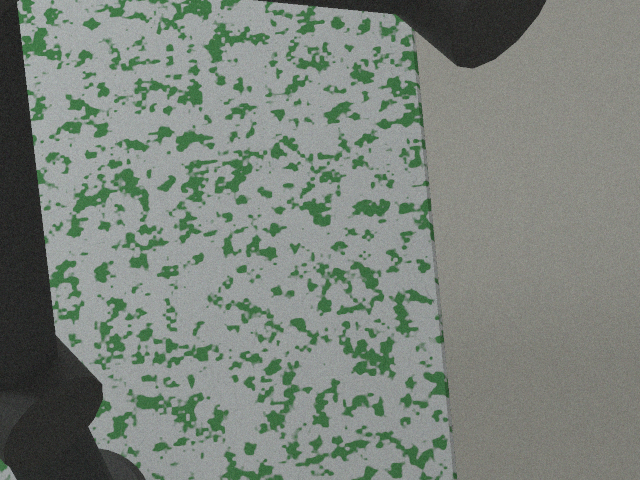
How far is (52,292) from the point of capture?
1246mm

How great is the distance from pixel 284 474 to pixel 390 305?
0.12 meters

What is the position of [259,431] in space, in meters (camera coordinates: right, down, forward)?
(-0.035, 0.111, 1.185)

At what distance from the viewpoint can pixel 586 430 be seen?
211.6cm

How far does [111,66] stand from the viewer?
52.20 inches

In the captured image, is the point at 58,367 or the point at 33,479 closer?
the point at 58,367

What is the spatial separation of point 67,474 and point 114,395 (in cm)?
16.5

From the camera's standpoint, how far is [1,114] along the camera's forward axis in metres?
0.81

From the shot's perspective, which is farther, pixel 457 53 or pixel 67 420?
pixel 67 420

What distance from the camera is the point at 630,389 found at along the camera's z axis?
2134 millimetres

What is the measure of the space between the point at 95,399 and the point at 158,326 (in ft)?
0.78

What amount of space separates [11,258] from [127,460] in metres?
0.29

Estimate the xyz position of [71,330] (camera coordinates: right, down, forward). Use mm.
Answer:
(-150, 55, 1231)

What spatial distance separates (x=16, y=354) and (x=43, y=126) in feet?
1.29

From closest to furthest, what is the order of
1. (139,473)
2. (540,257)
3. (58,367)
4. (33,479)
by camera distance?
(58,367)
(33,479)
(139,473)
(540,257)

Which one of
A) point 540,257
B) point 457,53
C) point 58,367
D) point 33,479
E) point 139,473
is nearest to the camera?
point 457,53

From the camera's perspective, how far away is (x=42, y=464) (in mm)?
1025

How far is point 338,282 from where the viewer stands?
122.9 centimetres

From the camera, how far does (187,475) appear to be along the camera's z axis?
3.857 feet

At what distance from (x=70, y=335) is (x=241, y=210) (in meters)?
0.13

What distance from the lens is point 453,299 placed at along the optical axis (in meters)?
2.21

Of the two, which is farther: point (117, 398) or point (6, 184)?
point (117, 398)

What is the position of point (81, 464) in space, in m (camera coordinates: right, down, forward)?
(-0.122, 0.115, 1.048)
